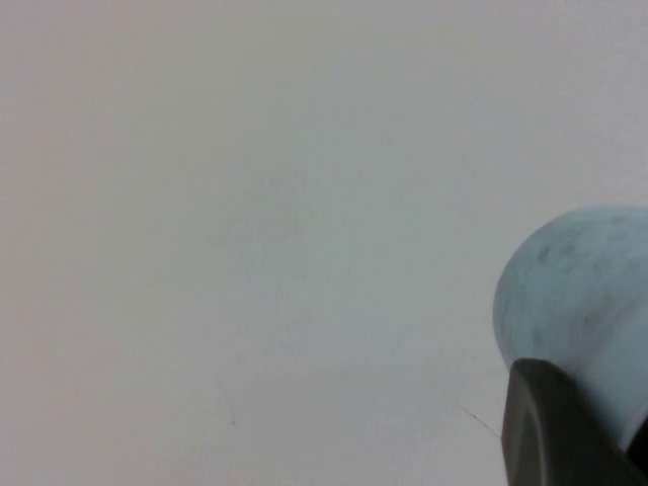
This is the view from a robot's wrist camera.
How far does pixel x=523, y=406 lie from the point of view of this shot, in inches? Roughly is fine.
4in
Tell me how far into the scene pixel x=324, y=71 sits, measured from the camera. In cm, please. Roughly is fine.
35cm
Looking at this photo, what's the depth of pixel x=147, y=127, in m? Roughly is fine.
0.36m
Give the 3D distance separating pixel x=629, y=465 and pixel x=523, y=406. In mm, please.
23mm
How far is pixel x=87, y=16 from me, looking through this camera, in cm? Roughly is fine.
36cm
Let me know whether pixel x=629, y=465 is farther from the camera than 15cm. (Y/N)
N
